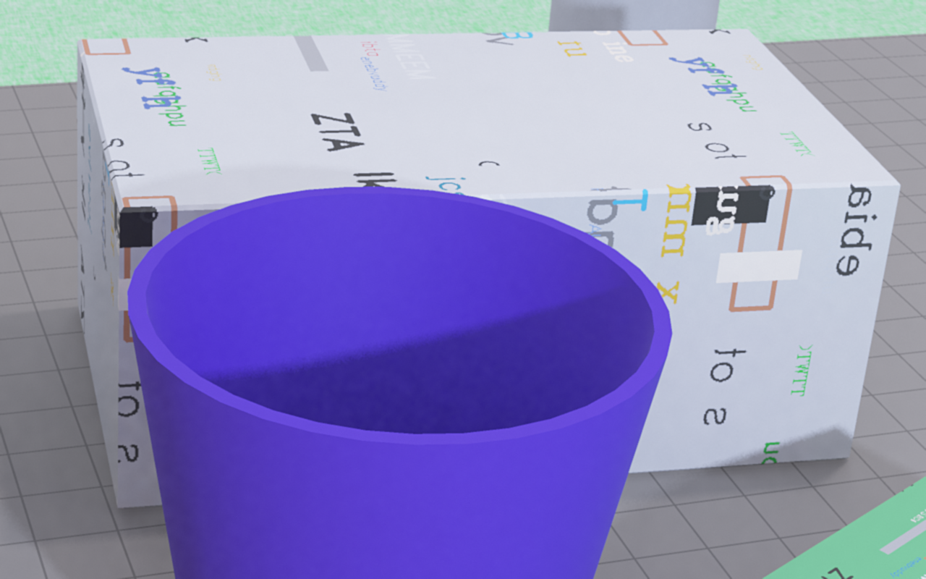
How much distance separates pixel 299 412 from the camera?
1.343ft

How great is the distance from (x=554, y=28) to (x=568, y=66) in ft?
0.490

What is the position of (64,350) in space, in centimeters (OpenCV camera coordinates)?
(-9.4, 1.4, 51.0)

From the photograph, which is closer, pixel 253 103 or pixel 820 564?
pixel 820 564

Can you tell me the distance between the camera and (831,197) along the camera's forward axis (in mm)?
460

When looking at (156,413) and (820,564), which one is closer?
(156,413)

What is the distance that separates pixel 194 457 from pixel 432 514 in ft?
0.130

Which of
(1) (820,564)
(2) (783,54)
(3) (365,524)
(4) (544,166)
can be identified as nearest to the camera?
(3) (365,524)

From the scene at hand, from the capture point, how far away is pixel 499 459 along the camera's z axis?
329mm

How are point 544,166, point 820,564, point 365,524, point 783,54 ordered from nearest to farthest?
point 365,524, point 820,564, point 544,166, point 783,54

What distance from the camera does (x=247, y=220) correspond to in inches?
15.40

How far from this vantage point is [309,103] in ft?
1.558

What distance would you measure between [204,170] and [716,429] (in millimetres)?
128

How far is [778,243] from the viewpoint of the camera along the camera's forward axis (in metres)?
0.462

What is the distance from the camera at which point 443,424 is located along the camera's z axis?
0.414m

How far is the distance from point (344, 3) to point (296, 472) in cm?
289.3

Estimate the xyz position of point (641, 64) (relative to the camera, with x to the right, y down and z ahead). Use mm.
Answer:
(42, -53, 511)

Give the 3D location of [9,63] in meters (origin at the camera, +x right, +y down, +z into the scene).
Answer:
(-0.601, -0.300, 2.884)

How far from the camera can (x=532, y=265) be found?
0.398 meters

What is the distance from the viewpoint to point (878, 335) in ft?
1.803

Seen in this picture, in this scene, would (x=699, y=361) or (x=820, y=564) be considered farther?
(x=699, y=361)

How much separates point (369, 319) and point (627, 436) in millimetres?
75

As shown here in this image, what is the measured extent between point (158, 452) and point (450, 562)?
53mm
